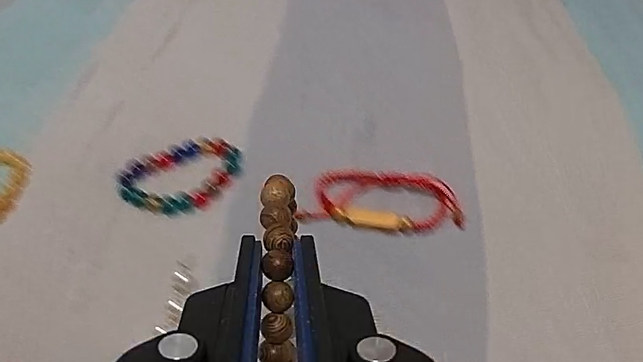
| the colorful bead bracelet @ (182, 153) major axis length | 0.077 metres |
